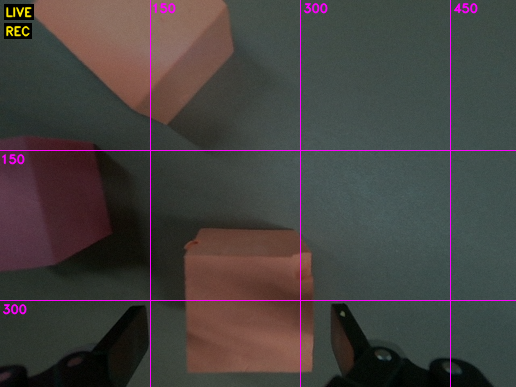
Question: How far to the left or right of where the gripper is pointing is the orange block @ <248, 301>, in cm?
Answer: right: 0.5 cm

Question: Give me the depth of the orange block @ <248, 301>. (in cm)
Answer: about 15.0 cm

